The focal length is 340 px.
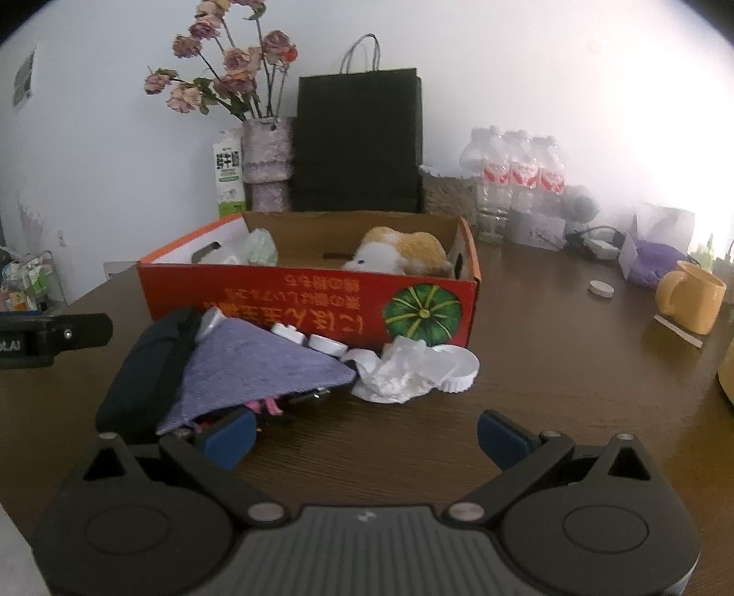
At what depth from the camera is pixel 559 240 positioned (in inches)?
22.24

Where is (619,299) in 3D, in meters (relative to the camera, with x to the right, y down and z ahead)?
(0.361, -0.045, 0.394)

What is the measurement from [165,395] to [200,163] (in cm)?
87.6

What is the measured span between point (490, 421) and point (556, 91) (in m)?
0.776

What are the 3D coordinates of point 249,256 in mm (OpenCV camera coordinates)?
(-145, -90, 394)

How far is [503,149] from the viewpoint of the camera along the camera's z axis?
0.603 m

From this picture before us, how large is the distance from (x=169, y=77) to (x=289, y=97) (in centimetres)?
30.9

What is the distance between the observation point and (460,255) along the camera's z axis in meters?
0.359

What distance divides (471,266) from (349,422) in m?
0.157

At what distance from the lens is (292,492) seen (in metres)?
0.173

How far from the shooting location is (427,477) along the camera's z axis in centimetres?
18.2

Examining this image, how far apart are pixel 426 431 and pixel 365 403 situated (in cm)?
4.8

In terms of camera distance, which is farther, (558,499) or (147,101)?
(147,101)

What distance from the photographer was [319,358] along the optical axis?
0.242 meters

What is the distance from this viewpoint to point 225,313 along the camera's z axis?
298mm

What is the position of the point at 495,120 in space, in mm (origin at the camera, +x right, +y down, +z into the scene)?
(275, -454, 598)

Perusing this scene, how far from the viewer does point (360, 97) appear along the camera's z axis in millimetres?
553

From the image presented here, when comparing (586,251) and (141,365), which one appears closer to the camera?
(141,365)

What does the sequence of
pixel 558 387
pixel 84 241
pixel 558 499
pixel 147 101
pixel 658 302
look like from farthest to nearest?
pixel 84 241
pixel 147 101
pixel 658 302
pixel 558 387
pixel 558 499

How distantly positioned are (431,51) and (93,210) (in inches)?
52.25

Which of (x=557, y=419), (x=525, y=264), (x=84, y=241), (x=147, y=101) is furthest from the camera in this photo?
(x=84, y=241)

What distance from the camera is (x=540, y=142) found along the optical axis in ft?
1.895

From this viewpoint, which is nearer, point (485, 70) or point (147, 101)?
point (485, 70)
